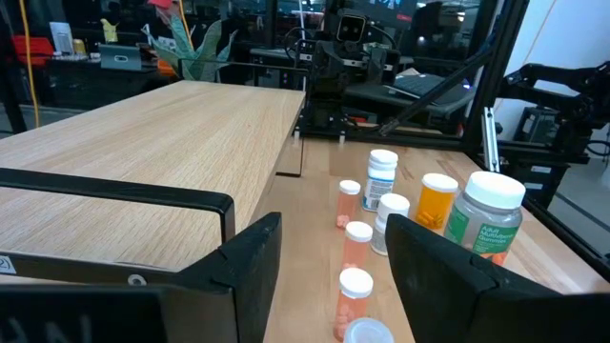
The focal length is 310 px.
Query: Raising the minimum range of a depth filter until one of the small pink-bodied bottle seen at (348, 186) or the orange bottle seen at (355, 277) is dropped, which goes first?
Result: the orange bottle
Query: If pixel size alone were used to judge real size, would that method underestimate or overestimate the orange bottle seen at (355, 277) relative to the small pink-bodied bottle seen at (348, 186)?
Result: overestimate
